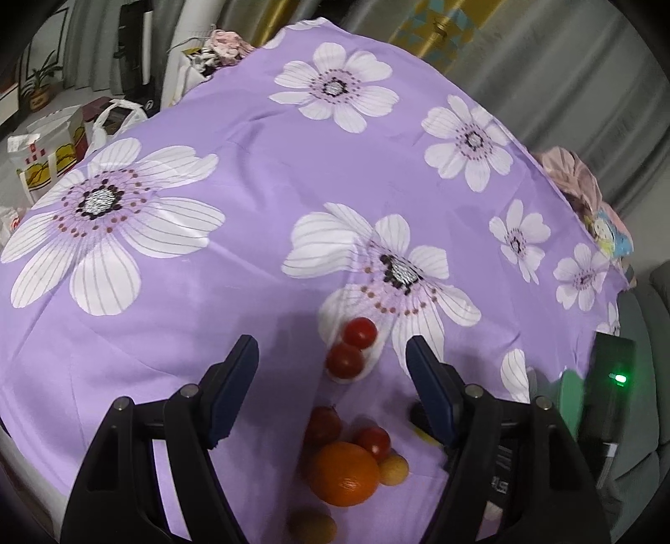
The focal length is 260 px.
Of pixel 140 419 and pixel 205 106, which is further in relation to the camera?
pixel 205 106

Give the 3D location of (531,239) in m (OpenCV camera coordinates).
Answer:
(0.523, -0.091, 0.537)

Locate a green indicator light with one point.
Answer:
(619,379)

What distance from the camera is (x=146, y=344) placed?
0.419ft

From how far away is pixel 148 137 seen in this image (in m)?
0.216

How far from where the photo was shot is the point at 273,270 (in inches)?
8.14

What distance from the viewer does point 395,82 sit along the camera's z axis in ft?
1.355

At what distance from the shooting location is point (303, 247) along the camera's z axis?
0.217m

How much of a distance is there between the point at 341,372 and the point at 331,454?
6.2cm

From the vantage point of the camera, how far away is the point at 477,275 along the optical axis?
1.129 feet

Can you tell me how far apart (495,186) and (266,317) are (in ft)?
1.859

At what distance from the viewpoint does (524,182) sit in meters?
0.475

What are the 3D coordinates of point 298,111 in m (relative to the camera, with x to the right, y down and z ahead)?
(-0.067, -0.287, 0.387)

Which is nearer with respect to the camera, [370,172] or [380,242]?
[380,242]

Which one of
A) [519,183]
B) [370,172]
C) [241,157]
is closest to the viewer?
[241,157]

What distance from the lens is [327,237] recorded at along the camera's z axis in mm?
219

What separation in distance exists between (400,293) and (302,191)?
15.1cm

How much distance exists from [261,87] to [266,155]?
256mm

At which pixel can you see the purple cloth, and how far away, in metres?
(260, 176), 0.254 metres
